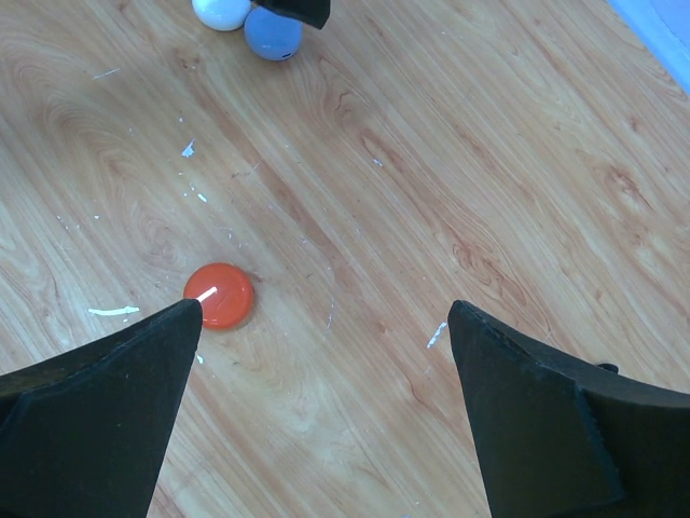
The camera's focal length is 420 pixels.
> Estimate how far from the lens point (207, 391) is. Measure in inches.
12.0 inches
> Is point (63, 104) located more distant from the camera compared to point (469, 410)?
yes
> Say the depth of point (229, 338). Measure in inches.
12.4 inches
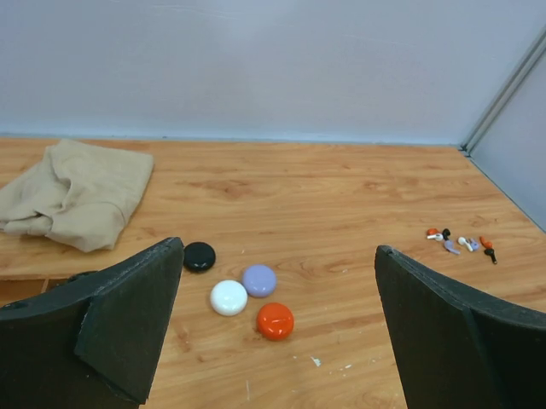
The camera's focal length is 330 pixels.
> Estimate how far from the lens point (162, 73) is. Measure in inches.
24.1 inches
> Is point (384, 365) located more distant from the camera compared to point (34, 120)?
no
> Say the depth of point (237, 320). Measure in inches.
17.2 inches
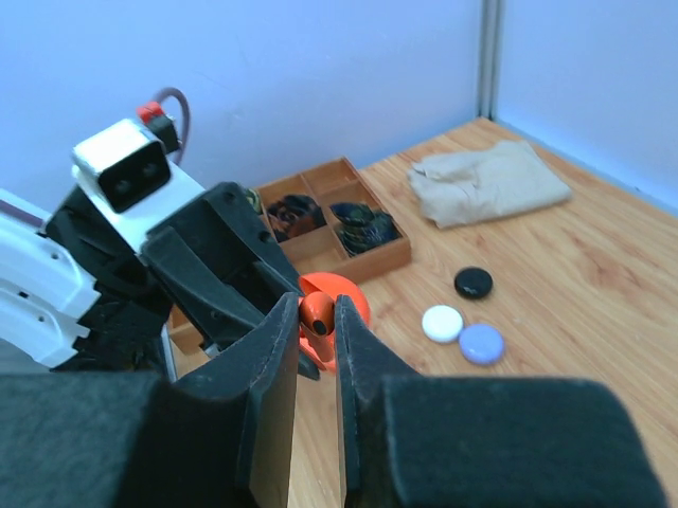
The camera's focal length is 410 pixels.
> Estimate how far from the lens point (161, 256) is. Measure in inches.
9.1 inches
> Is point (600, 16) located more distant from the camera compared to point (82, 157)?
yes
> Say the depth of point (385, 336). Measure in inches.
20.6 inches
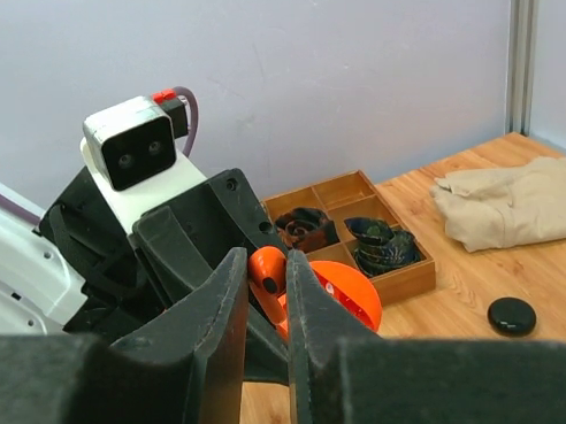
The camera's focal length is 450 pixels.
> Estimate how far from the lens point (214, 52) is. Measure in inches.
25.1 inches
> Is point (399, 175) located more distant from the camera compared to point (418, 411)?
yes
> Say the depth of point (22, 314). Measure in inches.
14.5 inches
